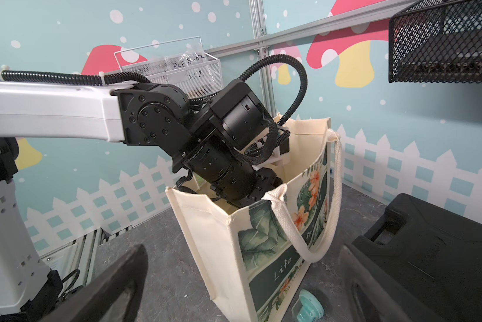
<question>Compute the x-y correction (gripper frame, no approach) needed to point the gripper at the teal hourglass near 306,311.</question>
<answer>103 mm right, 285 mm down</answer>
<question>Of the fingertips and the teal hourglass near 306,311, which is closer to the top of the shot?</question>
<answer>the fingertips</answer>
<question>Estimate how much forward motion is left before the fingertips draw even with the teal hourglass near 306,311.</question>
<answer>118 mm</answer>
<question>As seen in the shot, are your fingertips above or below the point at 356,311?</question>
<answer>above</answer>
